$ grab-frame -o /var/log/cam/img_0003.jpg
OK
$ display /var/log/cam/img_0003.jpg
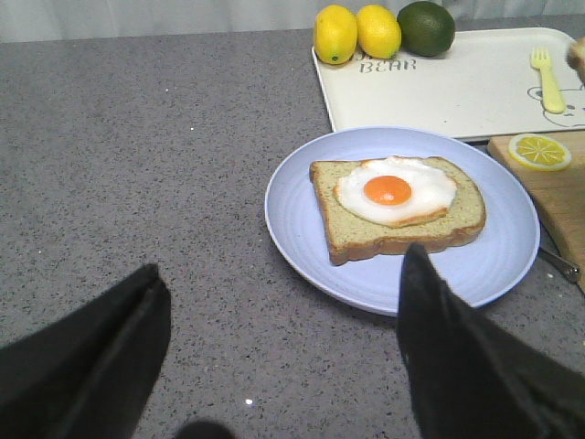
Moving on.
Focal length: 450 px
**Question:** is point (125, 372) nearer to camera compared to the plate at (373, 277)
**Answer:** Yes.

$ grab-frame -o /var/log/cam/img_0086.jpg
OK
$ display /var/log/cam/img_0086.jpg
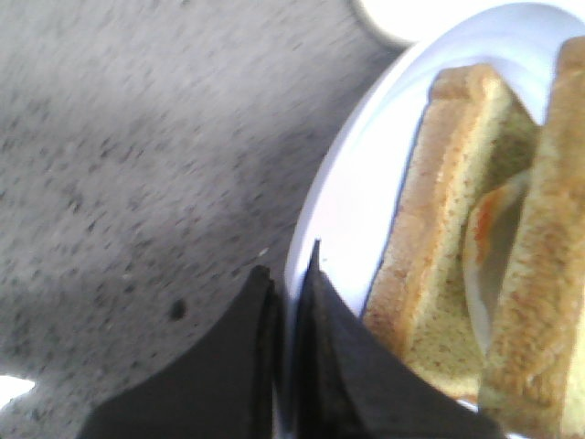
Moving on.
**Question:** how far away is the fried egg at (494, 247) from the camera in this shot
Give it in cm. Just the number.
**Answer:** 15.7

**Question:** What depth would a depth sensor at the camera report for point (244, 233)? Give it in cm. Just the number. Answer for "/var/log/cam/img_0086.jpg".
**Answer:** 18.6

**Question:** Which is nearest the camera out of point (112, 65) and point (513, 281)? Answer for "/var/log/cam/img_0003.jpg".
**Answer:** point (513, 281)

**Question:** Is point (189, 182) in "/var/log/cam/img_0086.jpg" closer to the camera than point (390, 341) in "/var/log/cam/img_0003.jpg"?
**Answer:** Yes.

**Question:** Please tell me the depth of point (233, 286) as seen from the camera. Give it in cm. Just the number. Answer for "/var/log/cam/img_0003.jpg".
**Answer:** 35.4

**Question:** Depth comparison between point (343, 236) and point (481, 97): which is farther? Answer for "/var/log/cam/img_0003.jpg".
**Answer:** point (481, 97)

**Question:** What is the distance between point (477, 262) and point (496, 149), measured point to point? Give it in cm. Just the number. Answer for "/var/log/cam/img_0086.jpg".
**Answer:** 4.2

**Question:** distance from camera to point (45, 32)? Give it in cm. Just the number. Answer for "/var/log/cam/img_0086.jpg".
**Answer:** 16.6

